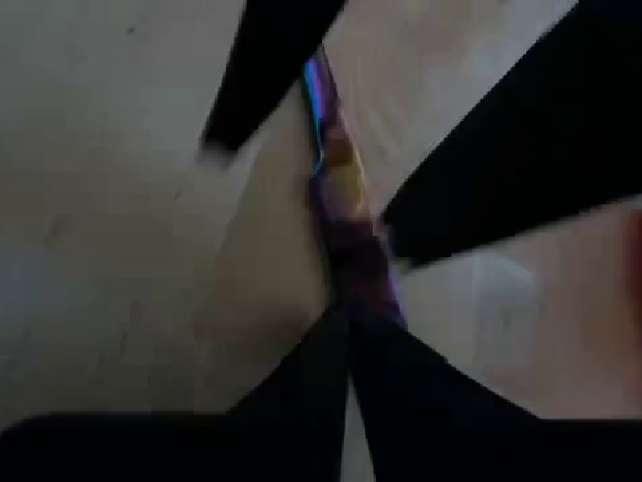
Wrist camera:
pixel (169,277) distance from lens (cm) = 8.8
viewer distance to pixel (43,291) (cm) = 7.5
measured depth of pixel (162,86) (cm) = 9.7
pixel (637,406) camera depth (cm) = 16.9
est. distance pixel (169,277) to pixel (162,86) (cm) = 4.4
